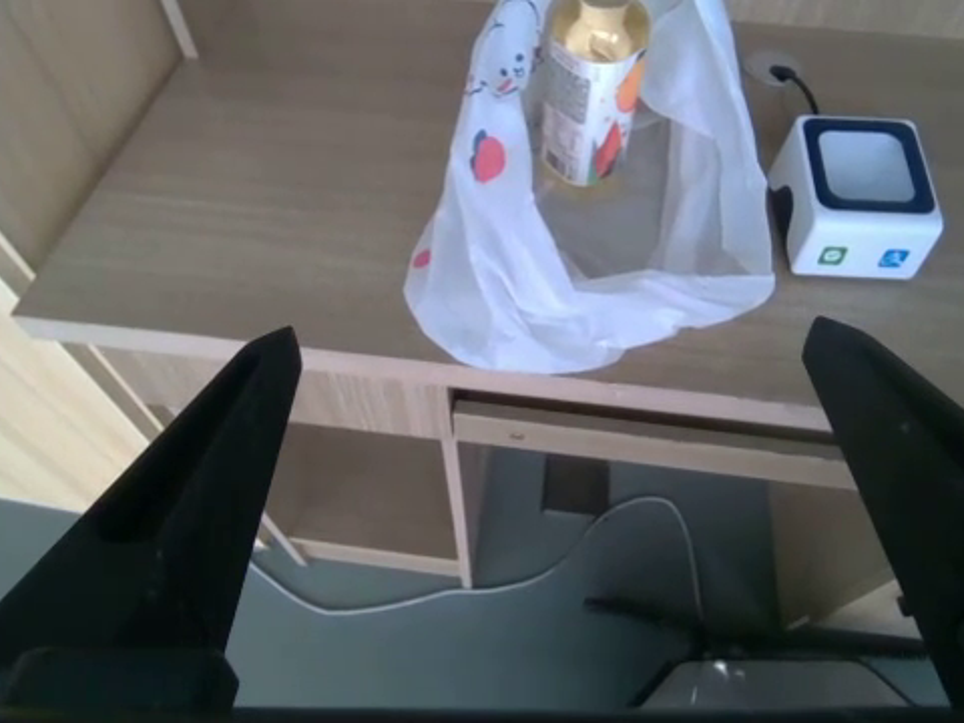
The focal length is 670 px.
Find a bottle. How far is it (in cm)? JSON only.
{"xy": [597, 41], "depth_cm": 45.6}
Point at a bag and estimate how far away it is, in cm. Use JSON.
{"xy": [557, 278], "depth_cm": 36.5}
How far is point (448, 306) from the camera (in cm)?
43.2
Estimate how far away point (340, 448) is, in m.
1.102
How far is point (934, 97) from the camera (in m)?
0.655
